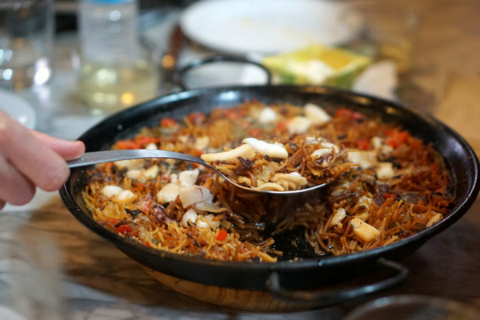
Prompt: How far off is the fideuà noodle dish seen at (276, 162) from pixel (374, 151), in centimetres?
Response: 12.6 cm.

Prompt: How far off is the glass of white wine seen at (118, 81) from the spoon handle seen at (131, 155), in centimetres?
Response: 30.7 cm.

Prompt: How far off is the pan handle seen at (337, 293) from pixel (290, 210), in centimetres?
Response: 13.4 cm.

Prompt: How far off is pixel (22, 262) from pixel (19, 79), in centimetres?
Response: 34.3 cm.

